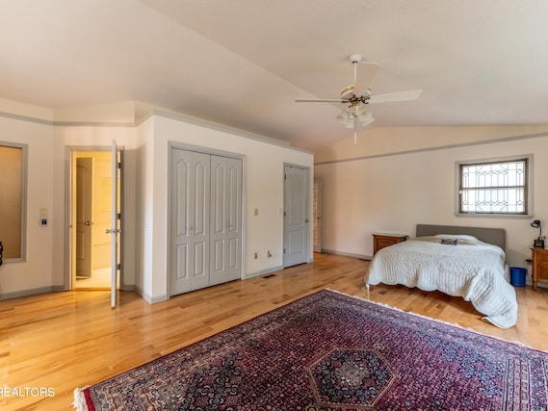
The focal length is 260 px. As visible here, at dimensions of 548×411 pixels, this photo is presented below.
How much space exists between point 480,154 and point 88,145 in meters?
6.66

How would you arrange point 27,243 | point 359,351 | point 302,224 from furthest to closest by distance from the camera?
point 302,224
point 27,243
point 359,351

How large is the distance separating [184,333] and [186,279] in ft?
4.02

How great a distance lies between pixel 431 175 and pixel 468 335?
3691 millimetres

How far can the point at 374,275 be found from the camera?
13.2 feet

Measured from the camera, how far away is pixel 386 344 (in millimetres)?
2494

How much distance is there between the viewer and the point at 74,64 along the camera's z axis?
2928 mm

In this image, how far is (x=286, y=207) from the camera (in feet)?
17.9

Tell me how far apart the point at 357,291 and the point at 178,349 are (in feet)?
8.90

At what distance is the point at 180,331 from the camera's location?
2.74m

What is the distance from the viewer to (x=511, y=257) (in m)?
4.57

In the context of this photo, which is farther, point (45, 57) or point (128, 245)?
point (128, 245)

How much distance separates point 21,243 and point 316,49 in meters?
4.55

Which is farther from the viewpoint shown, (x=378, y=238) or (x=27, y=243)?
(x=378, y=238)

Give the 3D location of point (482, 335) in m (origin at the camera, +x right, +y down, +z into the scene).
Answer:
(2.11, 1.31, 2.64)

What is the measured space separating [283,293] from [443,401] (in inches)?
93.8

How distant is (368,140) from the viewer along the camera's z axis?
6.39 meters

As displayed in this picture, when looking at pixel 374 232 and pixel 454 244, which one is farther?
pixel 374 232

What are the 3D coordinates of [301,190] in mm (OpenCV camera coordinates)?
(615, -338, 5779)

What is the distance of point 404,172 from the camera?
5871 mm

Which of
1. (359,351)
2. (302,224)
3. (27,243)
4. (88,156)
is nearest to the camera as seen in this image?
(359,351)

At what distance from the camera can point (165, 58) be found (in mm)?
3020

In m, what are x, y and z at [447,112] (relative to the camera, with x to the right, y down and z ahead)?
(2.69, -1.45, 4.06)
